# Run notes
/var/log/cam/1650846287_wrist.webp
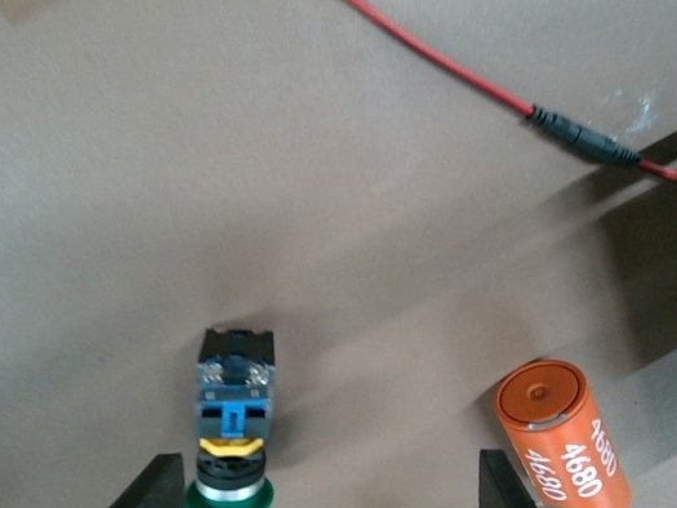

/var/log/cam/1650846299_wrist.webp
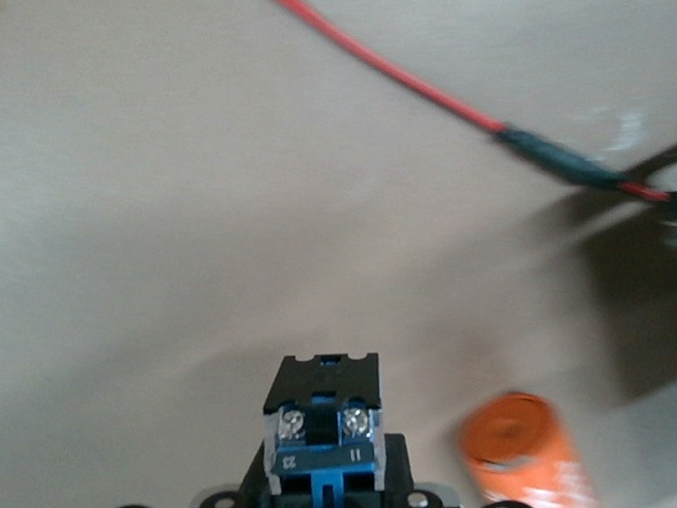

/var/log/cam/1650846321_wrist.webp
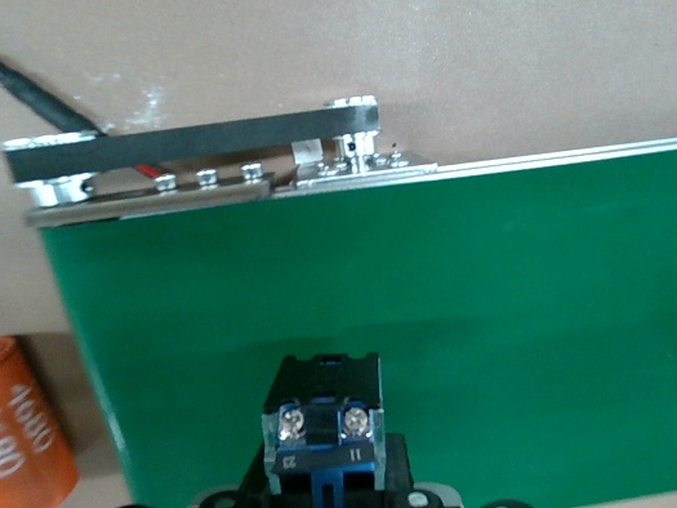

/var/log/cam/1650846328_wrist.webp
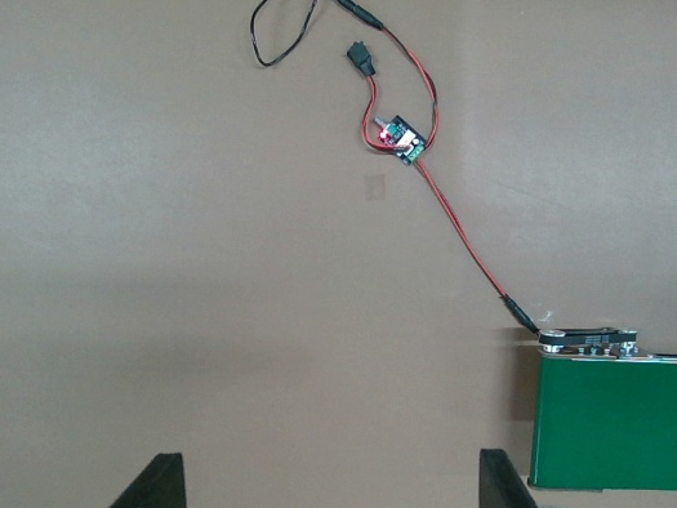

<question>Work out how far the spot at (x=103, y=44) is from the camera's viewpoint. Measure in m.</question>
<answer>0.585 m</answer>
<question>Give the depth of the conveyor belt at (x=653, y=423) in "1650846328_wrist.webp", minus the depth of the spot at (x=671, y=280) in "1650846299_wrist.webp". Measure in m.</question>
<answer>0.297 m</answer>
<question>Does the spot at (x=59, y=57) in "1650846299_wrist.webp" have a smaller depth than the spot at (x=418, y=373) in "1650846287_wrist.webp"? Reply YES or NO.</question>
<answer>YES</answer>
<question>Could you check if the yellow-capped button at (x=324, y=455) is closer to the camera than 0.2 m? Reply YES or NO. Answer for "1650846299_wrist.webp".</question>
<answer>YES</answer>
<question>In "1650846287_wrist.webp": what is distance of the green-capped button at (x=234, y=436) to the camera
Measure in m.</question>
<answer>0.197 m</answer>
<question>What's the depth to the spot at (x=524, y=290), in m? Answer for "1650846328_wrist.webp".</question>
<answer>0.590 m</answer>
